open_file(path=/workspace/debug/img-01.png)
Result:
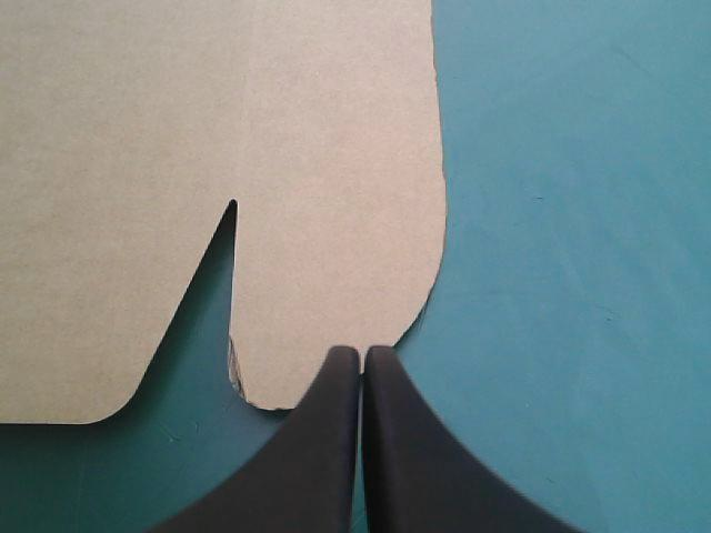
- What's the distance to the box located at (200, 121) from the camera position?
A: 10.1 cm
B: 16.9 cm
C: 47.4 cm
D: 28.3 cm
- D
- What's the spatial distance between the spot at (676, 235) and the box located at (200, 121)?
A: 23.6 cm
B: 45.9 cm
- A
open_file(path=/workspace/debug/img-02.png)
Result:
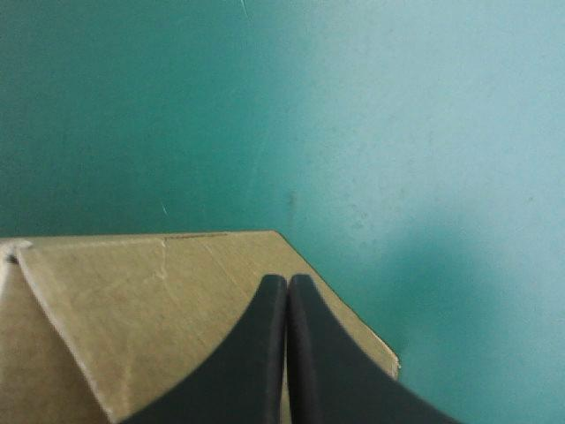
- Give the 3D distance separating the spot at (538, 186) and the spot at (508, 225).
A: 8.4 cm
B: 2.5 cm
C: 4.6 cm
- B
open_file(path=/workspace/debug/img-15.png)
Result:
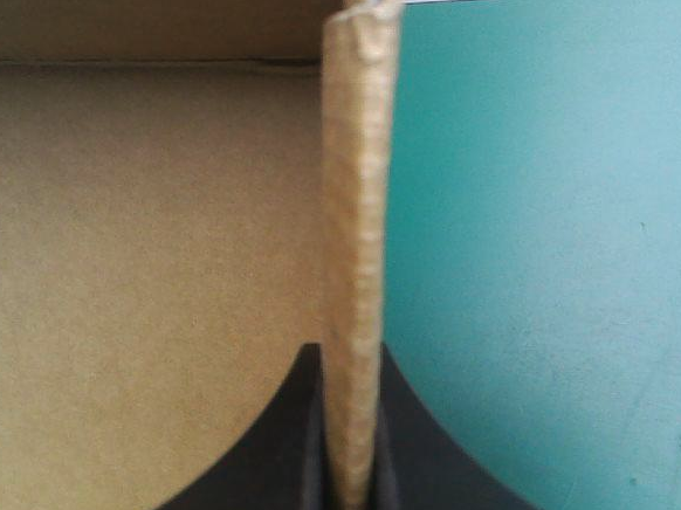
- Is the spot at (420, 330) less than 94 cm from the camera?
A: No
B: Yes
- B
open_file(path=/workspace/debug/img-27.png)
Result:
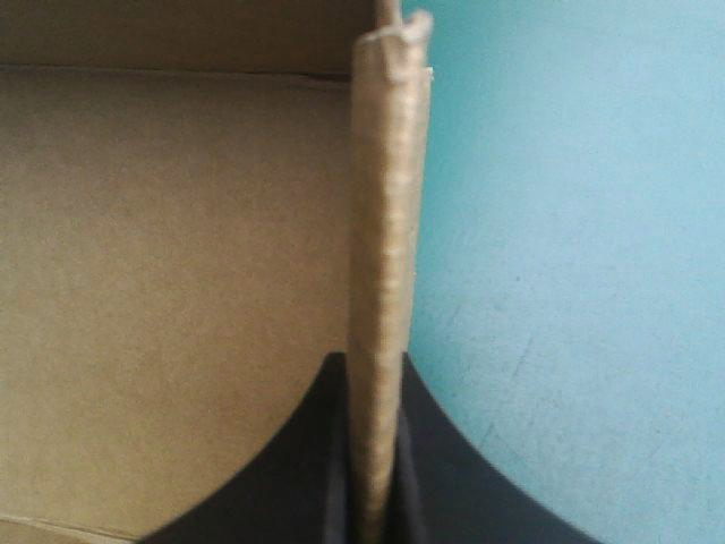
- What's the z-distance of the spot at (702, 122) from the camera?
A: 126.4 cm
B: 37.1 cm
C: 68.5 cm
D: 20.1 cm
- B
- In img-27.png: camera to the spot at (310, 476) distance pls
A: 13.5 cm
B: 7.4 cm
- B
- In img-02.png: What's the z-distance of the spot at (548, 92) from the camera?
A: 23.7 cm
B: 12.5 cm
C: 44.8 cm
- A
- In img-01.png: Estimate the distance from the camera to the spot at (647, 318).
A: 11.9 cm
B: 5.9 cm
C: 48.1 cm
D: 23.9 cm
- D
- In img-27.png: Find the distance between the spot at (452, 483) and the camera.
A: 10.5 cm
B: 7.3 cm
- B
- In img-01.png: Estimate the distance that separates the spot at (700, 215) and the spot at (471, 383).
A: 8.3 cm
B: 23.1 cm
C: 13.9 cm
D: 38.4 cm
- C
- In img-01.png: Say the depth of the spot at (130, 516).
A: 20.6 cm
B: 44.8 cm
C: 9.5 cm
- A
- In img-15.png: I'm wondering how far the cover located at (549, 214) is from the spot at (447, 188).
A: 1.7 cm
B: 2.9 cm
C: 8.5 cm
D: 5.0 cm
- C
